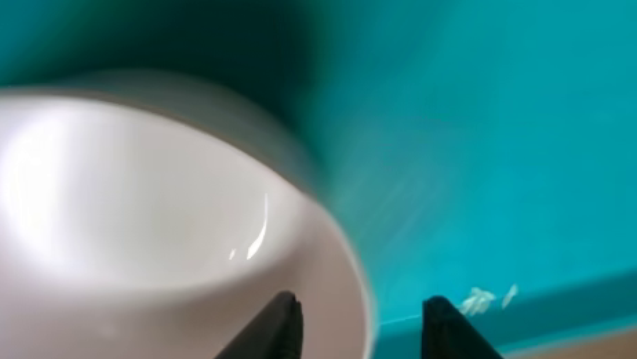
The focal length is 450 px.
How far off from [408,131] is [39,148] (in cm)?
10.4

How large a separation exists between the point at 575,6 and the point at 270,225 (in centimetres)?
11.2

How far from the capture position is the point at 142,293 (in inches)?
5.85

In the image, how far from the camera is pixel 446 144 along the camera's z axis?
14.3 centimetres

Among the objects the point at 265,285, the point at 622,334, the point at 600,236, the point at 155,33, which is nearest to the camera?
the point at 155,33

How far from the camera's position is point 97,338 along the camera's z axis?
5.78 inches

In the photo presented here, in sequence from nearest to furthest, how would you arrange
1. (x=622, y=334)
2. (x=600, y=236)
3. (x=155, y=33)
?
(x=155, y=33) → (x=600, y=236) → (x=622, y=334)

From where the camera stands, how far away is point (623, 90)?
136 millimetres

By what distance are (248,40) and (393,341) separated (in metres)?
0.131

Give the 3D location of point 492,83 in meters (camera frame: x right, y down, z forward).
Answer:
(0.054, -0.030, 0.133)

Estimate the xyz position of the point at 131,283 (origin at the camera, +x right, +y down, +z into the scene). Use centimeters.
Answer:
(-5.8, 3.2, 14.8)

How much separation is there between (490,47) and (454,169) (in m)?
0.041

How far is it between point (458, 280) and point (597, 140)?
0.073m

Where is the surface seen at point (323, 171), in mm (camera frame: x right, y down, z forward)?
(2, -3, 145)

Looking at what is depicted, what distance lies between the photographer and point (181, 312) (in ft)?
0.490

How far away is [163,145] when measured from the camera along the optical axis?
0.419 ft

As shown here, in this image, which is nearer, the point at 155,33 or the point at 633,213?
the point at 155,33

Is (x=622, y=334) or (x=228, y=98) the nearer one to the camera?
(x=228, y=98)

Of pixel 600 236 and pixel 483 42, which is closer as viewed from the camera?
pixel 483 42

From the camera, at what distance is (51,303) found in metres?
0.144

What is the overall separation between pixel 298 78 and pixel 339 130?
2.1 cm

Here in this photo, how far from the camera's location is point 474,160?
0.146 meters

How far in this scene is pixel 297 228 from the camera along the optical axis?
0.460 ft
